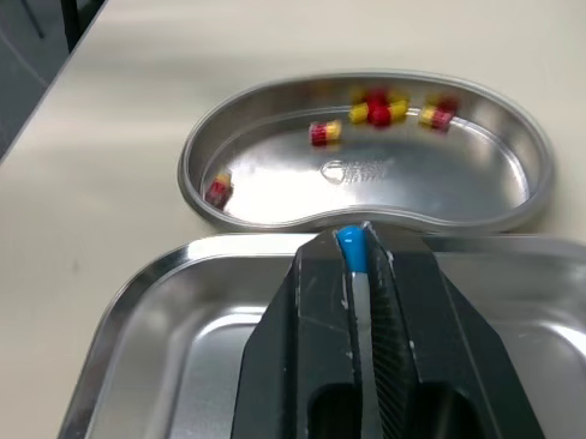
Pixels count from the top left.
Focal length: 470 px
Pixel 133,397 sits 16.6 cm from the camera.
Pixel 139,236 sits 22.3 cm from the camera.
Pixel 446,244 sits 18.3 cm from the camera.
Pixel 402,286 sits 7.1 cm from the camera.
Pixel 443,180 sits 23.7 cm from the camera.
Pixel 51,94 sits 31.6 cm from the camera.
